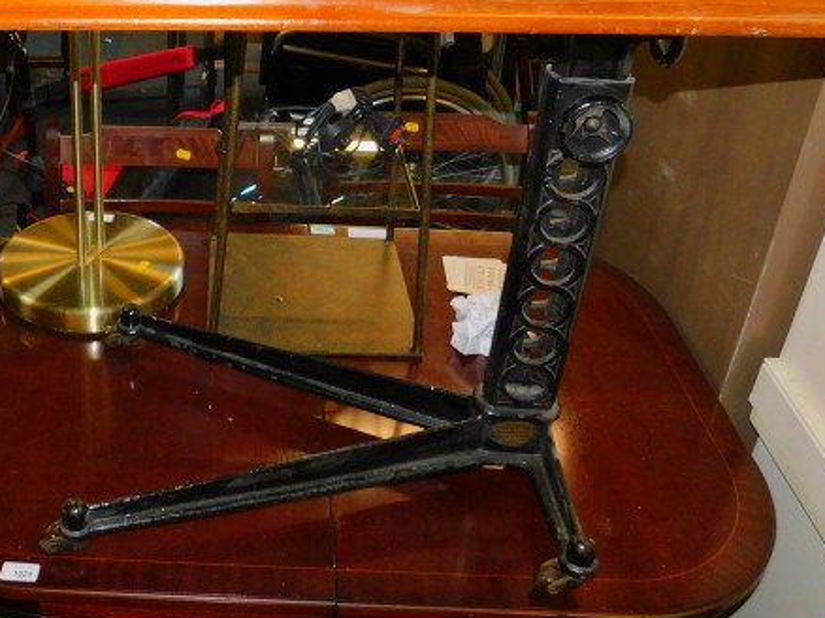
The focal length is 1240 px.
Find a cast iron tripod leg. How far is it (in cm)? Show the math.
Pixel: (345, 477)
Endpoints: (63, 507), (564, 481)
Size in the image = √((564 − 63)² + (507 − 481)²) = 502 px
Actual size ≈ 37.8 cm
Depth = focal length × actual size ÷ size in the image = 1240 × 37.8 ÷ 502 = 93.4 cm
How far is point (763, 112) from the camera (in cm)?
100.5
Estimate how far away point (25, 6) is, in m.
0.707
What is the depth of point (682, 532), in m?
0.944
